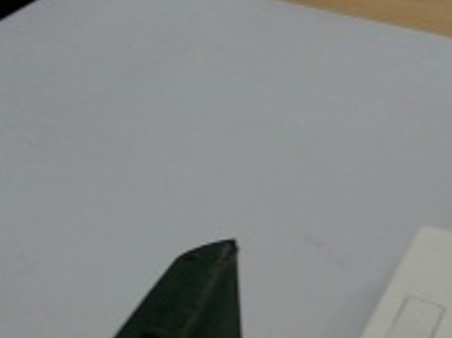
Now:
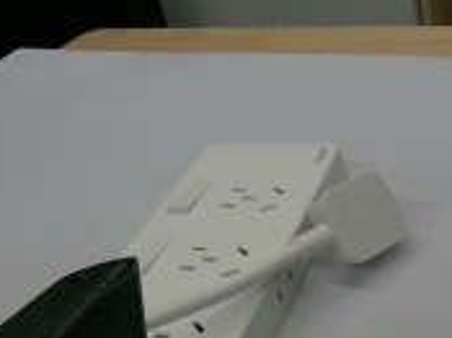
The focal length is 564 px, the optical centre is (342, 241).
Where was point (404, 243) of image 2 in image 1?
out of view
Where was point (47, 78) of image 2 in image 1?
[146, 17]
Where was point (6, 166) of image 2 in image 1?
[94, 157]
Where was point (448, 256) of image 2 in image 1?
out of view
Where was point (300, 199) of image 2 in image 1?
out of view
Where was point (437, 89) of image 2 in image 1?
out of view
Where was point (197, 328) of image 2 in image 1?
out of view
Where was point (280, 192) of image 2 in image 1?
out of view
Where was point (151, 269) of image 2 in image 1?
out of view
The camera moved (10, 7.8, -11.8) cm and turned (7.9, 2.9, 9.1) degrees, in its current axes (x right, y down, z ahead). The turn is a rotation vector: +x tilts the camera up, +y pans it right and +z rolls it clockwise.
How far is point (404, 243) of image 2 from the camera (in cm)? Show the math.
In image 1: out of view, so can't triangulate
Depth by eye ≈ 27.4 cm
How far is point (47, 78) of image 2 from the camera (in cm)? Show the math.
In image 1: (146, 17)
Lens distortion: small
Corrected for the turn = (146, 17) rotated by (-7.9, -2.9, -9.1) degrees = (96, 134)
Shift in y = 134 − 78 = 56 px
Pixels from centre = 134 − 241 = -107 px
Depth = (focal length × move down − pixels from centre × move ahead) / shift = (564 × 7.8 − (-107) × (-11.8)) / 56 = (4399.2 − 1262.6) / 56 = 3136.6 / 56 = 56.0 cm
